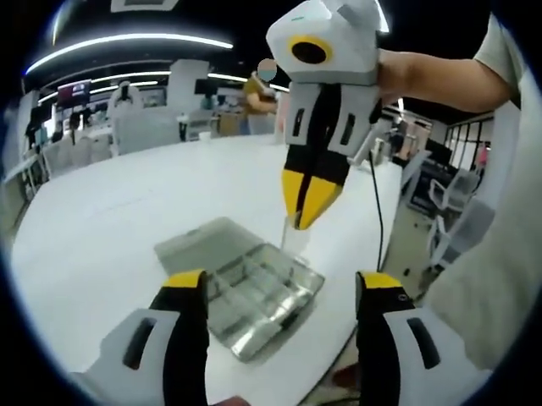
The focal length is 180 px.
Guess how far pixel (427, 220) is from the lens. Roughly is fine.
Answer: 2.1m
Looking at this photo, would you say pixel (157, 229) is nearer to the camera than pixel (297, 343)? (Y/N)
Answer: N
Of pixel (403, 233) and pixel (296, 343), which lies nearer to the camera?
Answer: pixel (296, 343)
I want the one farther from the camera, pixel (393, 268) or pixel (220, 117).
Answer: pixel (220, 117)
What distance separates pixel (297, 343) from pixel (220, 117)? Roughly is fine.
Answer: 3.8m
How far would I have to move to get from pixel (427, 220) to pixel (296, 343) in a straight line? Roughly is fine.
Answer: 3.1m
